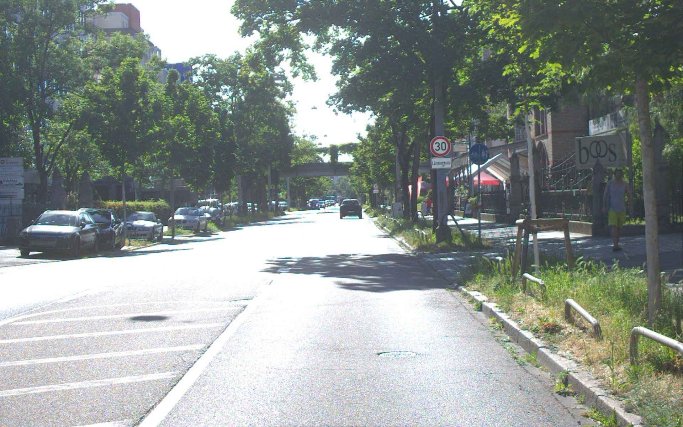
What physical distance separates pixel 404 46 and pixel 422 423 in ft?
105

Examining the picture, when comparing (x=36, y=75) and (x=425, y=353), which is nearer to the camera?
(x=425, y=353)

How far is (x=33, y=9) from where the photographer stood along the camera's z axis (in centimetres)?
6389

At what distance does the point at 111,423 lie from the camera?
8.02 meters

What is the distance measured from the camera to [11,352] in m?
11.5

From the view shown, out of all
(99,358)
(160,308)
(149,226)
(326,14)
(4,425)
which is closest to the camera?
(4,425)

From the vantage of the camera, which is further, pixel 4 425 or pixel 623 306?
pixel 623 306

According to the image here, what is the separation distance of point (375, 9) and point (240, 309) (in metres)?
18.0

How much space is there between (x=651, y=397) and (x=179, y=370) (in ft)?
13.6

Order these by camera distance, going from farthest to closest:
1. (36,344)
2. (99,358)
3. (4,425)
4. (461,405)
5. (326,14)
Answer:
1. (326,14)
2. (36,344)
3. (99,358)
4. (461,405)
5. (4,425)

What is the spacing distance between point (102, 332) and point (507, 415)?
6.05 m

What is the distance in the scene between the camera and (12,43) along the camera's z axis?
61.8 meters

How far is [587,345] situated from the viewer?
34.8ft

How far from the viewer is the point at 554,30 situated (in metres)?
10.1

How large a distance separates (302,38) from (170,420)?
3111 cm

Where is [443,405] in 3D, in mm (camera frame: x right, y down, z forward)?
(739, 1374, 8603)

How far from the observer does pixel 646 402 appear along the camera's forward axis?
776 centimetres

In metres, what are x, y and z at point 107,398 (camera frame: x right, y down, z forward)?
(-1.69, 1.37, 8.90)

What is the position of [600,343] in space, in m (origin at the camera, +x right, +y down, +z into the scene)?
(2.18, 1.12, 10.18)

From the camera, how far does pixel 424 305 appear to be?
16142mm

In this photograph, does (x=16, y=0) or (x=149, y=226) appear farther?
(x=16, y=0)

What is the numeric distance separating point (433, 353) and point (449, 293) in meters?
6.73

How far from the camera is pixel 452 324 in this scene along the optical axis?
1376cm
